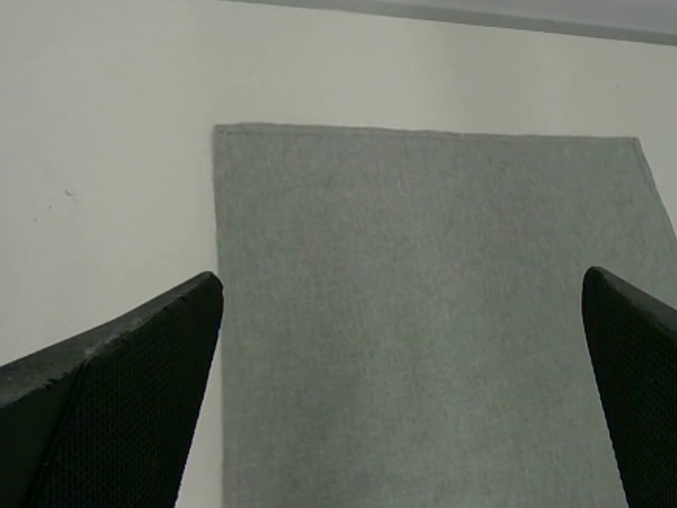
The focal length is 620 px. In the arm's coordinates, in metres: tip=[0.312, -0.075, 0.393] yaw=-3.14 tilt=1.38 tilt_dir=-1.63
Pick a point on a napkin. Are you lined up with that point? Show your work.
Napkin: pixel (425, 311)
Going straight down, the gripper lands at: (251, 438)
Offset right in the picture ≈ 0.144 m
Offset up in the picture ≈ 0.114 m
Picture right, in the arm's axes = (cos(yaw), sin(yaw)) = (cos(-3.14), sin(-3.14)) = (-1.000, -0.002)
Picture up, in the arm's axes = (-sin(yaw), cos(yaw)) = (0.002, -1.000)
Move = offset right · picture right + offset up · picture up = 0.144 · (-1.000, -0.002) + 0.114 · (0.002, -1.000) = (-0.144, -0.114) m
New position = tip + move = (0.312, -0.075) + (-0.144, -0.114) = (0.168, -0.189) m
Length of the move = √((-0.144)² + (-0.114)²) = 0.184 m
Lined up (within 0.02 m)? 0.184 ≥ 0.02, so no
